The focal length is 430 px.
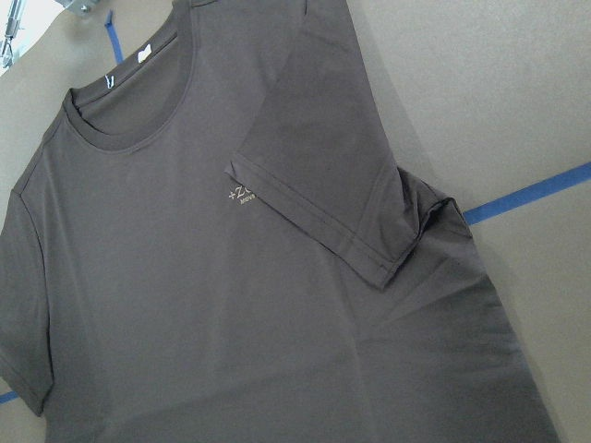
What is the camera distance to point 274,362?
13.72 inches

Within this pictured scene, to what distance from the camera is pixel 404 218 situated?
0.298 m

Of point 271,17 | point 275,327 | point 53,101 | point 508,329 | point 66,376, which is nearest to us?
point 508,329

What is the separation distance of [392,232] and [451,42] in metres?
0.142

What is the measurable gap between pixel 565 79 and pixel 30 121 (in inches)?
21.97

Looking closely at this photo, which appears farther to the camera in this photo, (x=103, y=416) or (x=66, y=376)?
(x=66, y=376)

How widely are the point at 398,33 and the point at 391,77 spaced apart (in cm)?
3.4

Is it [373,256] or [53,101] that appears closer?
[373,256]

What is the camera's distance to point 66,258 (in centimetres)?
47.3

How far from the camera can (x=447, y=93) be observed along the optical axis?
0.304m

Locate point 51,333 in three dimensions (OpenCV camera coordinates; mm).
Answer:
(-274, 127, 476)

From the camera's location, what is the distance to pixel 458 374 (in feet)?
0.942

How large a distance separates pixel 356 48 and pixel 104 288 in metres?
0.339

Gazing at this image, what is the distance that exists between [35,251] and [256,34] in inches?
14.03

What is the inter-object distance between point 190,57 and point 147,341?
27.8cm

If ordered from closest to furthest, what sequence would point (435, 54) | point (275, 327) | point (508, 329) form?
1. point (508, 329)
2. point (435, 54)
3. point (275, 327)

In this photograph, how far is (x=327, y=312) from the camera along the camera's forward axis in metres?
0.331

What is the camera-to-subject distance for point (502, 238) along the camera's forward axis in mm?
282

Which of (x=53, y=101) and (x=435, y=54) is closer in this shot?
(x=435, y=54)

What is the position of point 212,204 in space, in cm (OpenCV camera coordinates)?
(-7.6, -1.4, 38.8)

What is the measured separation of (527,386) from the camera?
269 millimetres

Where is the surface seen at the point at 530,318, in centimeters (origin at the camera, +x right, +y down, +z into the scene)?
(14.9, 6.3, 27.2)

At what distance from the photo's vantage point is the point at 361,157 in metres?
0.322
